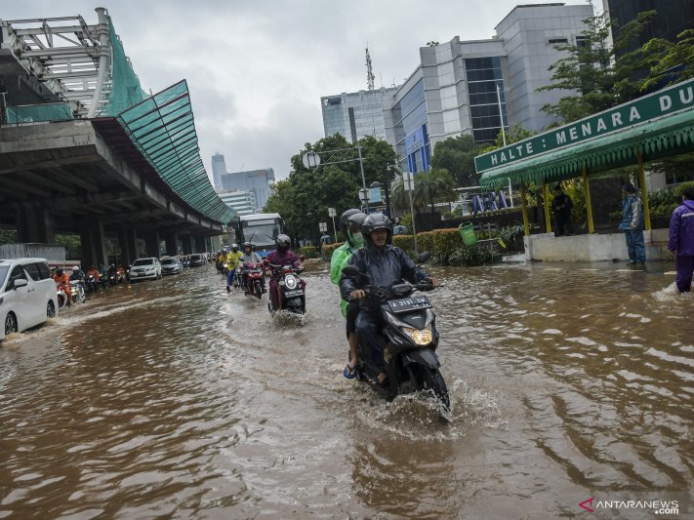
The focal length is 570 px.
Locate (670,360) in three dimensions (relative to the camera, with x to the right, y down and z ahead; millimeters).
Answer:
(2866, 892, 5099)

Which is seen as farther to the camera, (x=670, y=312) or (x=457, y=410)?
(x=670, y=312)

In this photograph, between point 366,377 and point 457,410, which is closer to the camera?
point 457,410

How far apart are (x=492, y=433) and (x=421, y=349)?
2.45 feet

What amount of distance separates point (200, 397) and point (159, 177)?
30.5 meters

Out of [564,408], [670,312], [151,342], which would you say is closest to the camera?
[564,408]

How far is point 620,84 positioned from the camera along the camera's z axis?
84.3 feet

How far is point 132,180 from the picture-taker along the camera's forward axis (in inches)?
1220

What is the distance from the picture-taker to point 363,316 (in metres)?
4.86

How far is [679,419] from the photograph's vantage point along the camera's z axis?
12.4 ft

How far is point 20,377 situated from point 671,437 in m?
7.58

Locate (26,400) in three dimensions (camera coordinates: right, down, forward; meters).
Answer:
(-3.52, 1.55, 6.28)

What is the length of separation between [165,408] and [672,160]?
54.5 feet

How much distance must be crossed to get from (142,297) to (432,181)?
91.4ft

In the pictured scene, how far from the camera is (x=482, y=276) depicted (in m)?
14.3

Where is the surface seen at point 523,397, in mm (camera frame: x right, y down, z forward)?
(1425, 1110, 4630)

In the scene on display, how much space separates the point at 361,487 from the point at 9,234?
72444 mm

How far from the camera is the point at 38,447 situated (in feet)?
15.2

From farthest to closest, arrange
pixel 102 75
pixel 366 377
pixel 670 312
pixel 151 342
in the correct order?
pixel 102 75
pixel 151 342
pixel 670 312
pixel 366 377

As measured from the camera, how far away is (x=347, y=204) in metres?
45.0

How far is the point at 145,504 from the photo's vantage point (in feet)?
11.0

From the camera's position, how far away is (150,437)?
461 centimetres

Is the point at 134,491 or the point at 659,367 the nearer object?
the point at 134,491
